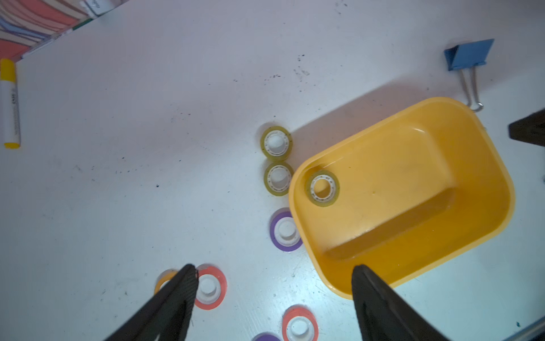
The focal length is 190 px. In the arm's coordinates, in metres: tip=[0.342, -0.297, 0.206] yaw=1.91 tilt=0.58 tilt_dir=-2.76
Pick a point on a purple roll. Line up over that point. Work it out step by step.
Purple roll: pixel (284, 233)
Going straight down, the gripper lands at: (276, 220)
Gap right in the image: about 0.013 m
Gap up in the image: about -0.020 m
Image right, in the arm's axes = (cos(yaw), sin(yaw)) = (cos(1.91), sin(1.91)) = (-0.333, 0.943)
Image up, in the arm's axes = (-sin(yaw), cos(yaw)) = (-0.943, -0.333)
Move = gap right * image right + gap up * image up = 0.013 * (-0.333, 0.943) + (-0.020) * (-0.943, -0.333) = (0.015, 0.019) m
Goal = tip + move = (0.342, -0.297) + (0.015, 0.019) = (0.357, -0.278) m
Length of the move = sqrt(0.015^2 + 0.019^2) = 0.024 m
Lined up to begin with (within 0.02 m)? 0.024 >= 0.02, so no
